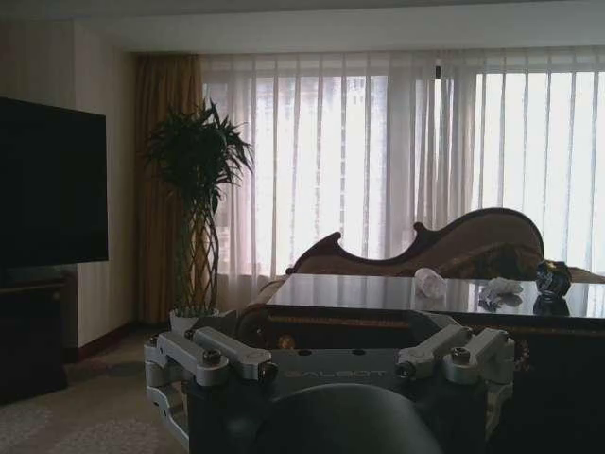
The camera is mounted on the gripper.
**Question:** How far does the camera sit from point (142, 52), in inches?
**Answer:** 120 in

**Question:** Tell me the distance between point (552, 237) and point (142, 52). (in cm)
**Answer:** 368 cm

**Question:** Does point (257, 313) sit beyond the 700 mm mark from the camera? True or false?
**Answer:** true

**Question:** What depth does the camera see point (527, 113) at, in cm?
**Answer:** 296 cm

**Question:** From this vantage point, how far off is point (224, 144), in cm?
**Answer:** 222 cm

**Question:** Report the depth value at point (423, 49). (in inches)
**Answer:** 118 in

